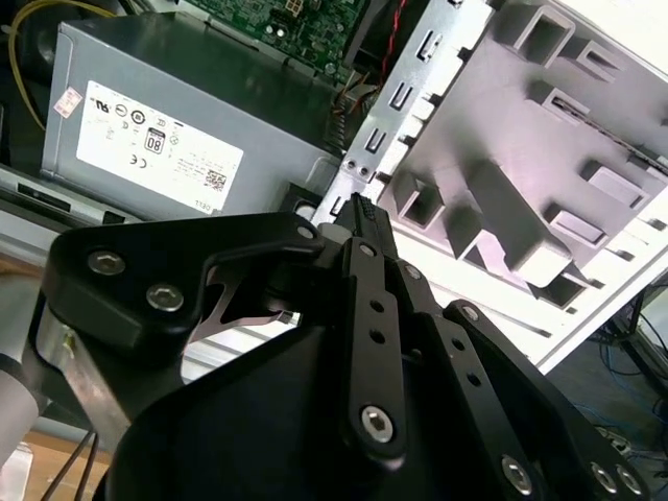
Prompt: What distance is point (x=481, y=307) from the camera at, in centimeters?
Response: Point (x=481, y=307) sits about 45.2 centimeters away.

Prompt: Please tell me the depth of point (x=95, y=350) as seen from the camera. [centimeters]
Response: 7.1 centimeters.

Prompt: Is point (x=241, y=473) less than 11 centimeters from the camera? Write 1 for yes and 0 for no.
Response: 1

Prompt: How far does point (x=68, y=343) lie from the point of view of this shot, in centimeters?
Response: 7.3 centimeters from the camera.

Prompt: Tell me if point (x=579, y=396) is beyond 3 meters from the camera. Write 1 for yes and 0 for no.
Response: 0

